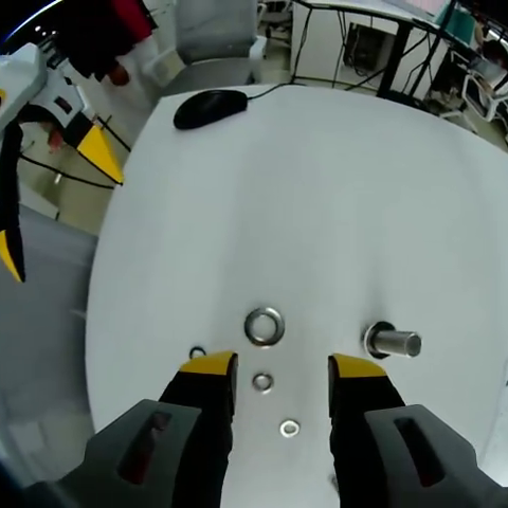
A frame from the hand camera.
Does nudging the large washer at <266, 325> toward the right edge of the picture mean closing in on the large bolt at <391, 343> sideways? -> yes
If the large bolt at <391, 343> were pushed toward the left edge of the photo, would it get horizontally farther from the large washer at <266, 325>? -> no
